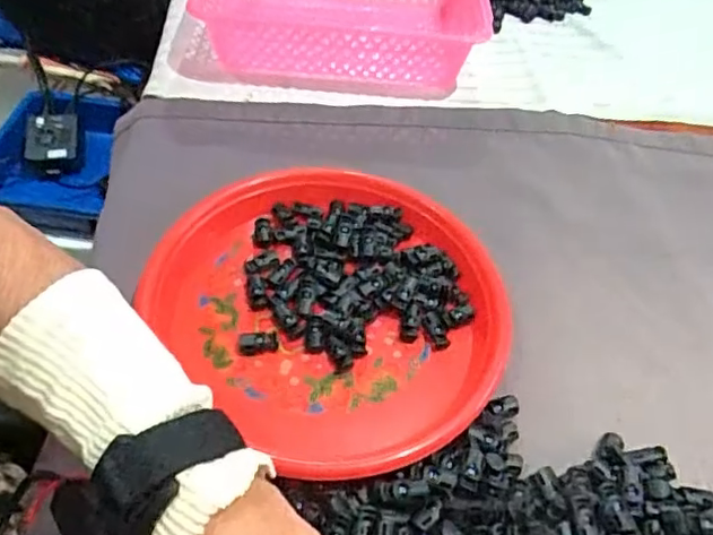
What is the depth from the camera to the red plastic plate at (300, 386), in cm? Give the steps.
Opposite edges: (226, 186), (449, 443)
Physical span across the line of sight: about 25.1 cm
Span in the image = sqrt((449 - 226)^2 + (443 - 186)^2) = 340 px
Focal length: about 650 px
Distance = focal length * physical span / span in the image = 650 * 25.1 / 340 = 48.0 cm
